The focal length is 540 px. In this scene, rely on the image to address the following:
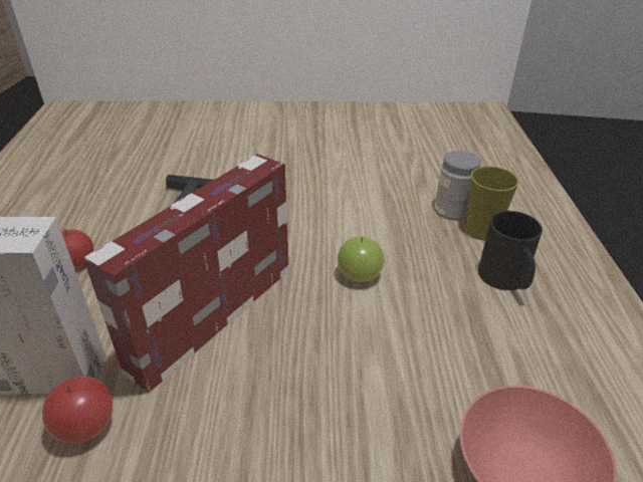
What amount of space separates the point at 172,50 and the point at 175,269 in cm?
85.9

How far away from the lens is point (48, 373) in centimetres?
66.0

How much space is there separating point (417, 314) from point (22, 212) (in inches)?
29.01

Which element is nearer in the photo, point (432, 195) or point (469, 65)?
point (432, 195)

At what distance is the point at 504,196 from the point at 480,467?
1.456 feet

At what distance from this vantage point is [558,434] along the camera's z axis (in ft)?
2.044

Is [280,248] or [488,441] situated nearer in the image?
[488,441]

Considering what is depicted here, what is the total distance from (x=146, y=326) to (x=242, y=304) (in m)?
0.181

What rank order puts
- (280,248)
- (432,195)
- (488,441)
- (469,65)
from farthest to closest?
(469,65), (432,195), (280,248), (488,441)

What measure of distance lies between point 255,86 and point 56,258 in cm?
89.0

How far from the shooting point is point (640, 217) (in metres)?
2.531

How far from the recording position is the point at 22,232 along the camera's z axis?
57.1cm

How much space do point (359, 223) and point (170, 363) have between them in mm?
429

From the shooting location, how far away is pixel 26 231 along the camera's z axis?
1.878ft

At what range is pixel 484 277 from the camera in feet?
2.794

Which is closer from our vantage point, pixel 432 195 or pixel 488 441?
pixel 488 441

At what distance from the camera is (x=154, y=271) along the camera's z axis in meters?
0.613

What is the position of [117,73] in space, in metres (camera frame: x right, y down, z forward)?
(-0.508, -0.416, 1.349)

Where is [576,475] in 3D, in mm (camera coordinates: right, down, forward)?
(281, 259, 590)

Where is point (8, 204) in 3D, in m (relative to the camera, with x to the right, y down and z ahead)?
(-0.585, -0.069, 1.018)

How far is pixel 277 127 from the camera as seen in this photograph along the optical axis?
1.284m

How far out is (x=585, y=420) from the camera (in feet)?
1.982

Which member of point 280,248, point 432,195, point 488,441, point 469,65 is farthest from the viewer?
point 469,65
